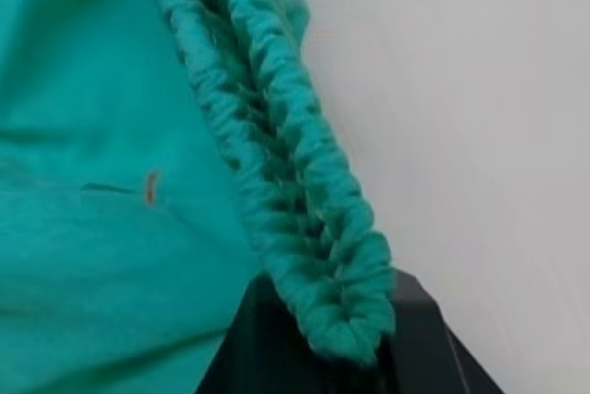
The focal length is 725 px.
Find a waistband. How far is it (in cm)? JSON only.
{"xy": [275, 165], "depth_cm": 7.8}
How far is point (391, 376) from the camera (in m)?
0.068
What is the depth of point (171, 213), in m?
0.110
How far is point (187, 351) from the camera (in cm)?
11.3
